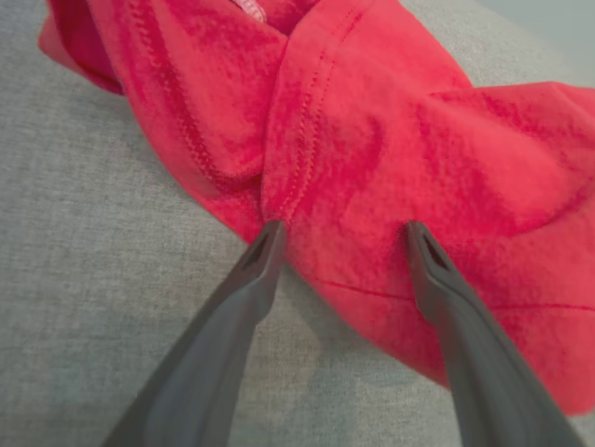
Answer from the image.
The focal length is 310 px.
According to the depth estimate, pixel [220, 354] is seven centimetres from the camera.
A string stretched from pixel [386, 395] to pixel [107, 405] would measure ten centimetres.
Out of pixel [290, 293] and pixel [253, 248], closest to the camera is pixel [253, 248].
